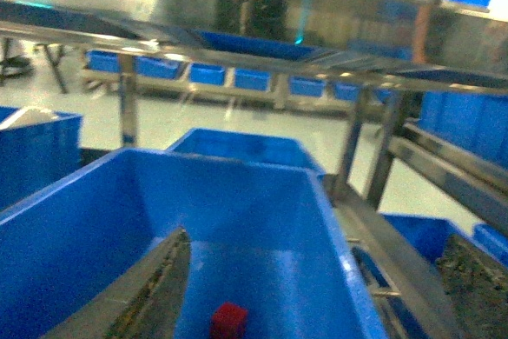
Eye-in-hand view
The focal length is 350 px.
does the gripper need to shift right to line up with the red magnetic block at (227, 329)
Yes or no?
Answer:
no
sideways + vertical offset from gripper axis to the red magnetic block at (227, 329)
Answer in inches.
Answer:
left by 3.3 / down by 12.4
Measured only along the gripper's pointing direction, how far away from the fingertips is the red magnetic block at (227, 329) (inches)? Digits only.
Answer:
7.3
